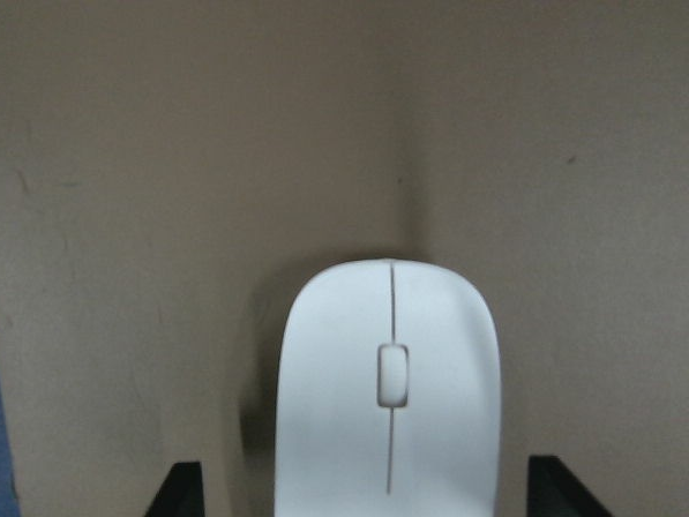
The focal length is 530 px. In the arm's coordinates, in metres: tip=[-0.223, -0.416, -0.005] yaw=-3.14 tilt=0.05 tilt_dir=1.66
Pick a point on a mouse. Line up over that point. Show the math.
Mouse: at (390, 392)
Going straight down, the gripper lands at: (362, 473)
Error right in the picture ≈ 0.006 m
Error up in the picture ≈ 0.033 m
Picture right, in the arm's axes = (cos(yaw), sin(yaw)) = (cos(-3.14), sin(-3.14)) = (-1.000, -0.002)
Picture up, in the arm's axes = (-sin(yaw), cos(yaw)) = (0.002, -1.000)
Move = error right × picture right + error up × picture up = 0.006 × (-1.000, -0.002) + 0.033 × (0.002, -1.000) = (-0.006, -0.033) m
Goal = tip + move = (-0.223, -0.416) + (-0.006, -0.033) = (-0.229, -0.449) m
Distance to move = √((-0.006)² + (-0.033)²) = 0.034 m
Lined up before moving (within 0.02 m)? 0.034 ≥ 0.02, so no
